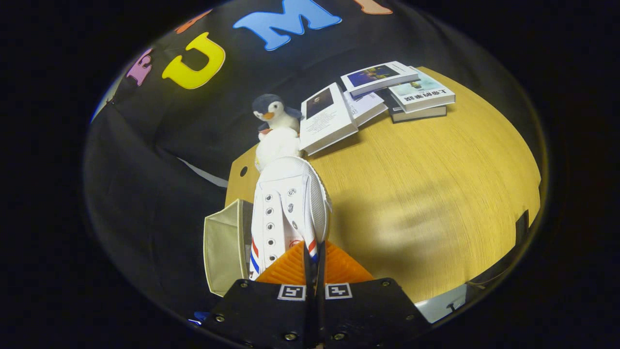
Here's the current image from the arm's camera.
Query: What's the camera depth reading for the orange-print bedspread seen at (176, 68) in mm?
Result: I don't see an orange-print bedspread.
Query: Find the distance between the point at (334, 230) and the point at (408, 127). Answer in mm.
Result: Looks like 352 mm.
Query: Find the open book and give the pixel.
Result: The camera can't see the open book from here.
Query: At which pixel can you see a white canvas shoe, and how far away, in mm?
Result: (288, 213), 150 mm
Query: Give a pixel on the beige storage box, and its distance along the optical axis in mm.
Result: (224, 247), 366 mm
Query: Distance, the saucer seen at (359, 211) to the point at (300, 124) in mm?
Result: I can't tell, because I don't see any saucer.
Query: What's the as-the-crow-flies distance from the point at (196, 118) to the wooden table seen at (426, 194) in mm?
Result: Somewhere around 986 mm.
